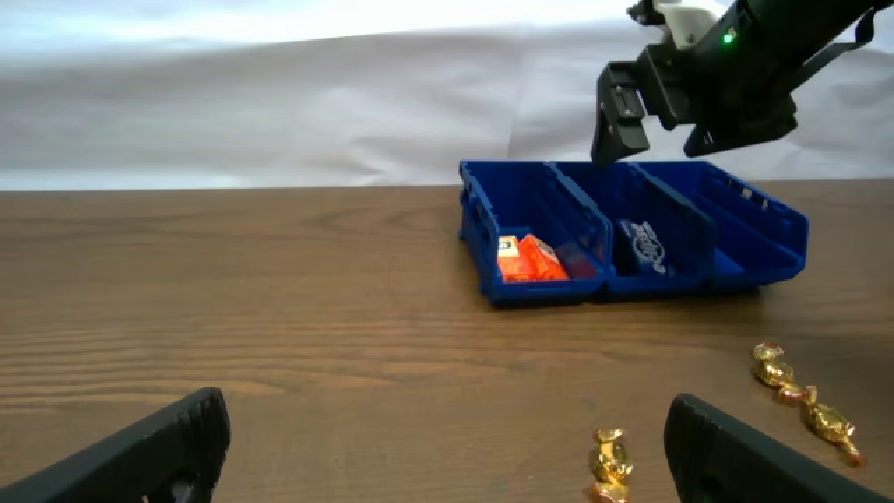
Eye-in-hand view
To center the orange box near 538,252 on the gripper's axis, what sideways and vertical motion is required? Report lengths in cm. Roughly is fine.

Aligning the claw with the orange box near 538,252 in the gripper frame takes 7 centimetres to the right and 11 centimetres down.

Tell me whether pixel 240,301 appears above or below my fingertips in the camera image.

In the camera image, pixel 240,301 is above the fingertips.

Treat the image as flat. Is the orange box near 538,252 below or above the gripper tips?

The orange box near 538,252 appears above the gripper tips in the image.

